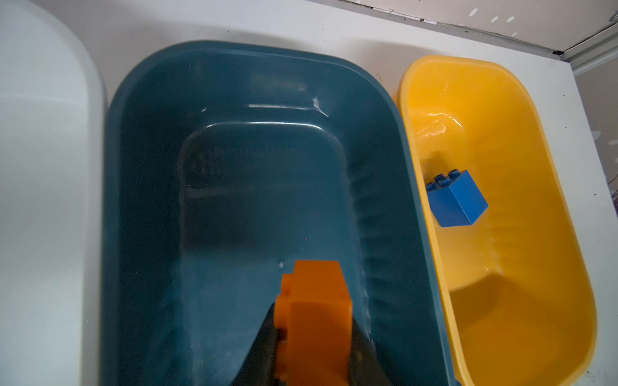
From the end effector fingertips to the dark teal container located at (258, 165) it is 11.1 cm.
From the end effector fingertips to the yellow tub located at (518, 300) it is 25.7 cm.
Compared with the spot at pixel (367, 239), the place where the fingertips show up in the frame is lower.
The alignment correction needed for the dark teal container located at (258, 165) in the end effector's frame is 3.7 cm to the left and 2.5 cm up.
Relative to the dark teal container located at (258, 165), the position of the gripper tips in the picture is lower.
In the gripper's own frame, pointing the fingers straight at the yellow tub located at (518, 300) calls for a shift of 21.7 cm to the right and 10.8 cm down.
